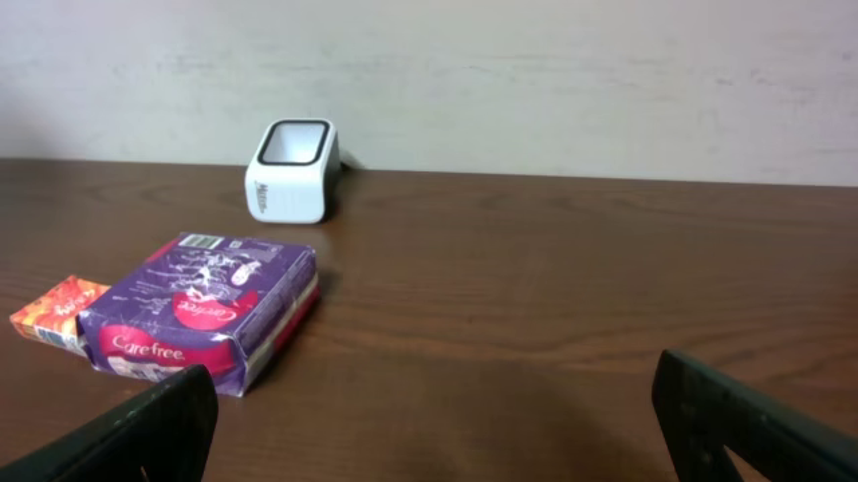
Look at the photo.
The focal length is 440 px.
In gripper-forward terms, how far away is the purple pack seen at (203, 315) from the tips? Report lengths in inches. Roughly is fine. 6 in.
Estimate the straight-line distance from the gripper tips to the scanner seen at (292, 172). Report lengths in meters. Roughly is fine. 0.41 m.
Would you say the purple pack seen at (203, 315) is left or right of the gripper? Left.
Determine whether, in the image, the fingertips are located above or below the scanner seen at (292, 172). Below.
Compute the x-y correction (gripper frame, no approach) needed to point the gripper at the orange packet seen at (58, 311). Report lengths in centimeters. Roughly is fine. 27 cm to the left, 11 cm down.
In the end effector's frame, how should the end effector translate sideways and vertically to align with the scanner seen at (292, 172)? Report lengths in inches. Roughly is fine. 6 in to the left, 2 in down.
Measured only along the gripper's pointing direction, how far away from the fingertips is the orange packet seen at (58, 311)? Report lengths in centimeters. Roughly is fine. 19 cm.
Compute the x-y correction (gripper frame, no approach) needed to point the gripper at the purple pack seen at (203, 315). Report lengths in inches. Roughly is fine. 6 in to the left, 3 in down.
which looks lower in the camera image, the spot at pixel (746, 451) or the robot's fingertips The spot at pixel (746, 451).
